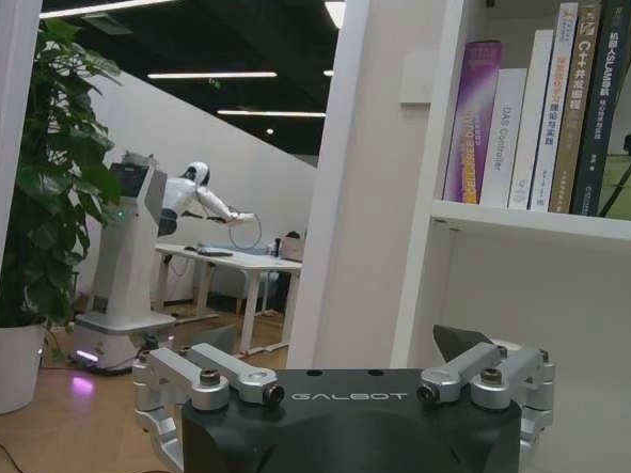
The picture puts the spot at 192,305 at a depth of 4.29 m.
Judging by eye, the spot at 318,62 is 5.91 m from the camera.
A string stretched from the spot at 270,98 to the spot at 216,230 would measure 2.94 m.
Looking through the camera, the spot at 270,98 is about 6.48 m away.
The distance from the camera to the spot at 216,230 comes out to 4.41 m.
